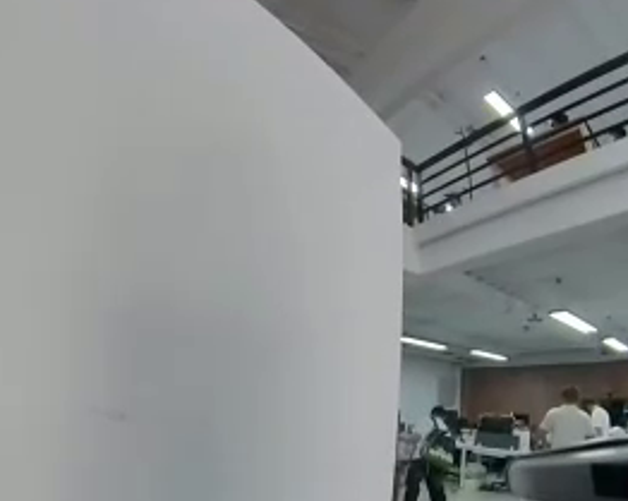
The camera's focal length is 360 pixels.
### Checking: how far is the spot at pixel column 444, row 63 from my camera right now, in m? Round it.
Approximately 4.12 meters.

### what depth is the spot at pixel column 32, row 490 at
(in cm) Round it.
About 45 centimeters.

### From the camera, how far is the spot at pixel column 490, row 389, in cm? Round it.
It's about 514 centimeters away.

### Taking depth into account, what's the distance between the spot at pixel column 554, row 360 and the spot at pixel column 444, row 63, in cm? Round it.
They're about 447 centimeters apart.

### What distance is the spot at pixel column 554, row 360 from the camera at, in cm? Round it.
The spot at pixel column 554, row 360 sits about 496 centimeters away.

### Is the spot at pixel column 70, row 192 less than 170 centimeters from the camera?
yep

